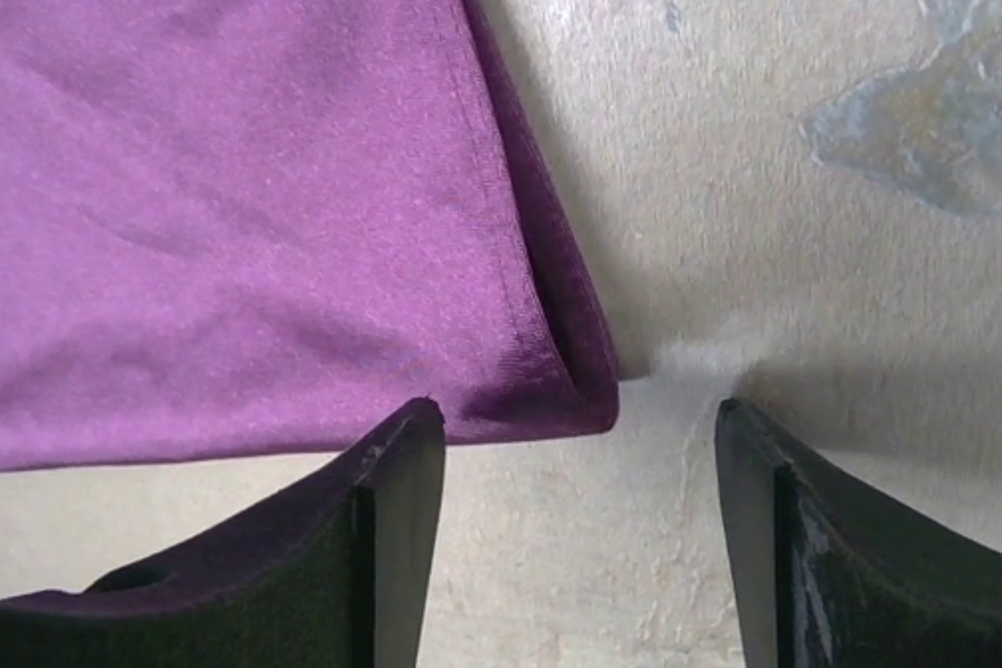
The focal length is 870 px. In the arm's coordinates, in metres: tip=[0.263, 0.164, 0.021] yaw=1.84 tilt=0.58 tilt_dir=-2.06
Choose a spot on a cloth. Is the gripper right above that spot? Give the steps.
Cloth: pixel (148, 221)
Spot straight below the gripper: (603, 386)
Offset right in the image ≈ -0.108 m
Offset up in the image ≈ 0.014 m
Image right, in the arm's axes = (cos(yaw), sin(yaw)) = (cos(1.84), sin(1.84)) = (-0.266, 0.964)
Image up, in the arm's axes = (-sin(yaw), cos(yaw)) = (-0.964, -0.266)
Move = offset right · image right + offset up · image up = -0.108 · (-0.266, 0.964) + 0.014 · (-0.964, -0.266) = (0.015, -0.108) m
New position = tip + move = (0.263, 0.164) + (0.015, -0.108) = (0.278, 0.056) m
Length of the move = √(0.015² + (-0.108)²) = 0.109 m
Lined up (within 0.02 m)? 0.109 ≥ 0.02, so no
